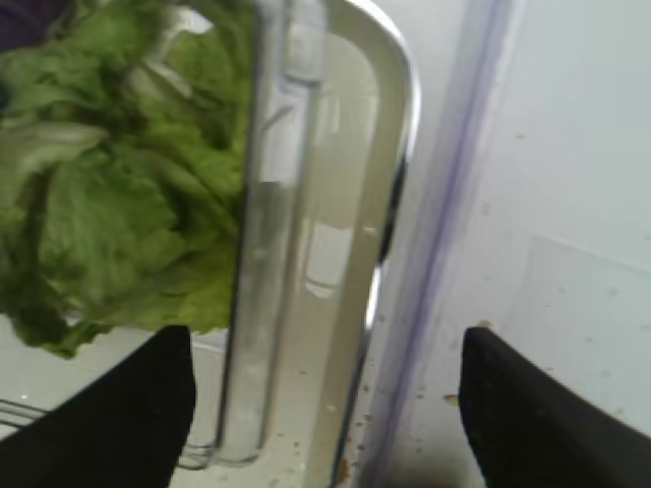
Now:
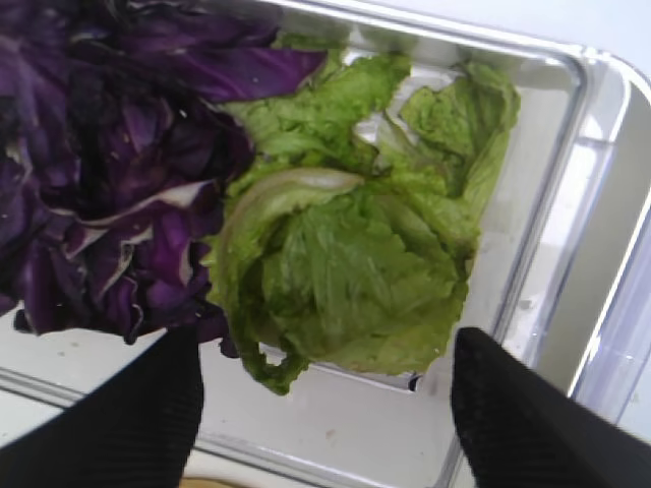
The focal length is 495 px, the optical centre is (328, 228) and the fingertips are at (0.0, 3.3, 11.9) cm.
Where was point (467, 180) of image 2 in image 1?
[234, 129]
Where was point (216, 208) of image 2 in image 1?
out of view
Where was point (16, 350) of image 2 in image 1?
out of view
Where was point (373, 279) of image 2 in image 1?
[125, 236]
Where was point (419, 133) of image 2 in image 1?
[189, 81]
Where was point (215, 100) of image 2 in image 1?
out of view
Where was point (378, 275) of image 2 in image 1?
[130, 232]
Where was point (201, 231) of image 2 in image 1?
out of view
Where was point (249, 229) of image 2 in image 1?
[5, 190]
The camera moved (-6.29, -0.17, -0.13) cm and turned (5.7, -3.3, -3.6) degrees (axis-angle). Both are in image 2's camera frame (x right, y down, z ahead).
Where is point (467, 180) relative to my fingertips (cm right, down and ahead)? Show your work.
Match in image 1: (234, 129)
Lens distortion: small
Corrected for the turn = (234, 129) rotated by (-5.7, 3.3, 3.6) degrees = (269, 175)
Disparity in x = 269 − 467 = -198 px
Pixels from centre = 269 − 328 = -59 px
Depth = (focal length × move right − pixels from centre × move ahead) / disparity = (495 × (-6.29) − (-59) × (-0.13)) / (-198) = (-3113.55 − 7.67) / (-198) = -3121.22 / (-198) = 15.8 cm
Right of the camera = (x − centre x) × depth / focal length = (467 − 328) × 15.8 / 495 = 4.4 cm
Down from the camera = (y − centre y) × depth / focal length = (180 − 228) × 15.8 / 495 = -1.5 cm
From the fingertips = (right, down, depth) − fingertips = (4.4, -1.5, 15.8) − (0.0, 3.3, 11.9) = (4.4, -4.8, 3.9) cm
Would closing now pinch that exact spot? no
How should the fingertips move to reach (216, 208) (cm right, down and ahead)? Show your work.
Match in image 1: out of view, so can't triangulate
Estimated depth ≈ 16.7 cm
Right of the camera = (x − centre x) × depth / focal length = (216 − 328) × 16.7 / 495 = -3.8 cm
Down from the camera = (y − centre y) × depth / focal length = (208 − 228) × 16.7 / 495 = -0.7 cm
From the fingertips = (right, down, depth) − fingertips = (-3.8, -0.7, 16.7) − (0.0, 3.3, 11.9) = (-3.8, -4.0, 4.8) cm
Would closing now pinch that exact spot? no
